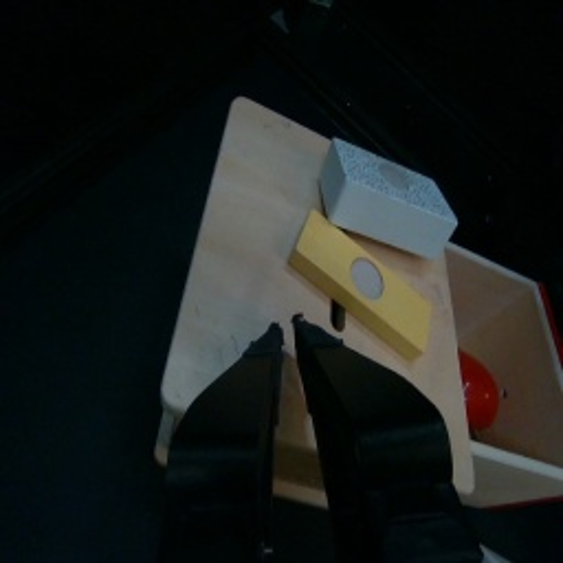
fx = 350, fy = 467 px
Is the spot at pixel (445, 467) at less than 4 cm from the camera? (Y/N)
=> N
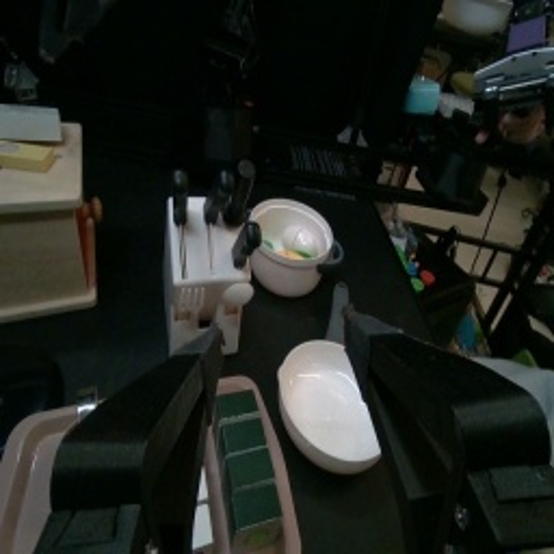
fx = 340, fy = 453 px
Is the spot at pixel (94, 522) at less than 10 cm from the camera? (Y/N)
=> Y
